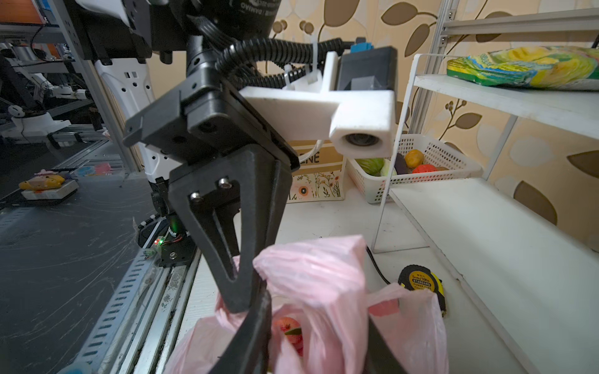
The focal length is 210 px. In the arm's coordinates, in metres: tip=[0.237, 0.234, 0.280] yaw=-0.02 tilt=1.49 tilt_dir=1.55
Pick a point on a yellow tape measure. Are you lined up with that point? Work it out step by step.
Yellow tape measure: at (421, 281)
Spot straight below the gripper: below the picture
Error right in the picture ≈ 0.216 m
Error up in the picture ≈ 0.173 m
Picture right, in the arm's axes = (cos(yaw), sin(yaw)) = (cos(-0.02), sin(-0.02)) = (1.000, -0.020)
Picture up, in the arm's axes = (-sin(yaw), cos(yaw)) = (0.020, 1.000)
Move = error right * picture right + error up * picture up = 0.216 * (1.000, -0.020) + 0.173 * (0.020, 1.000) = (0.219, 0.169) m
Goal = tip + move = (0.237, 0.234) + (0.219, 0.169) = (0.456, 0.403) m
Length of the move = sqrt(0.219^2 + 0.169^2) = 0.277 m
Lined up (within 0.02 m)? 0.277 >= 0.02, so no
